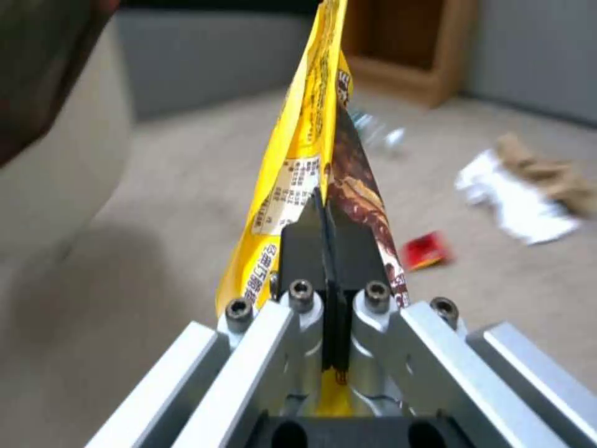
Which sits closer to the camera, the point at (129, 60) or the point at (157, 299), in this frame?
The point at (157, 299).
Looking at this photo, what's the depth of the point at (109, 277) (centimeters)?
About 33.2cm.
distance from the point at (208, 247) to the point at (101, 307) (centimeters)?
About 12.3cm.
